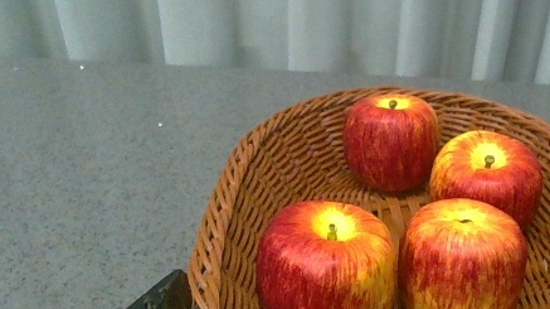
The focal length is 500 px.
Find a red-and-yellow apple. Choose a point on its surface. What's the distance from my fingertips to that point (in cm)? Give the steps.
Where the fingertips would meet: pixel (391, 276), depth ≈ 10.2 cm
Red-and-yellow apple: pixel (390, 136), depth ≈ 34.1 cm
Forward = object depth - fingertip depth = 34.1 - 10.2 = 23.9 cm
Right of the fingertips ≈ 2.1 cm
Down from the fingertips ≈ -4.4 cm
Distance = √(forward² + right² + down²) = √(23.9² + 2.1² + (-4.4)²) = 24.4 cm
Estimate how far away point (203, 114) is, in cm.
52.9
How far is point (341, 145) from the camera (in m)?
0.404
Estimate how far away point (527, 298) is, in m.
0.292
